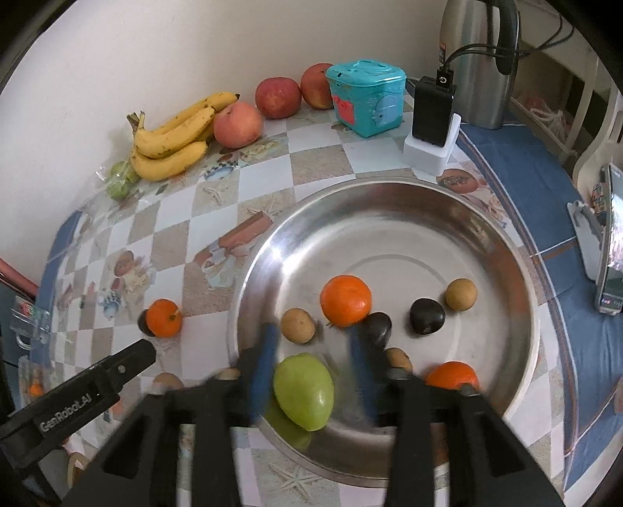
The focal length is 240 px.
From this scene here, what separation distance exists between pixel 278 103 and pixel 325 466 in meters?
0.41

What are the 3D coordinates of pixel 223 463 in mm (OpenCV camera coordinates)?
(-21, 47, 40)

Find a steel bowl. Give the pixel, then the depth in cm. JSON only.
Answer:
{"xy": [447, 218], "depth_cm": 17.7}

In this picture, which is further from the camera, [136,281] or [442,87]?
[136,281]

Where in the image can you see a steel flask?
(479,58)

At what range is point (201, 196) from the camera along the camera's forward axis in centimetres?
27.4

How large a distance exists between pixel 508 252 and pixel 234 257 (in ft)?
0.80

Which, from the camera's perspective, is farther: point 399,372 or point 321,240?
point 321,240

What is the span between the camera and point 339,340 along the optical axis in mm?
174

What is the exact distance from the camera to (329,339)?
17.5 centimetres

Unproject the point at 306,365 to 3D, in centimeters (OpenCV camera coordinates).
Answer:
(-0.2, 6.1, 14.1)

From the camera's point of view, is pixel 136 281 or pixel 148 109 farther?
pixel 148 109

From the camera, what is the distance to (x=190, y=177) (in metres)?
0.30

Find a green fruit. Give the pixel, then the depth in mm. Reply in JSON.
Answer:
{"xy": [306, 392], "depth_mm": 132}

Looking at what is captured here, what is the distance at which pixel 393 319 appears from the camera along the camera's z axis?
171 millimetres

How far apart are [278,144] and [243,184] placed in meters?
0.08

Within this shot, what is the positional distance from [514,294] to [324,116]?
1.081ft

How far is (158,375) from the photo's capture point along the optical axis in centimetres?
18.8

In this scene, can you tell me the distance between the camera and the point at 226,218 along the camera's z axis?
0.815 ft

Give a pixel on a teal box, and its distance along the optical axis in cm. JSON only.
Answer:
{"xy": [366, 95], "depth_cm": 20.6}

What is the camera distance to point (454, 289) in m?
0.15
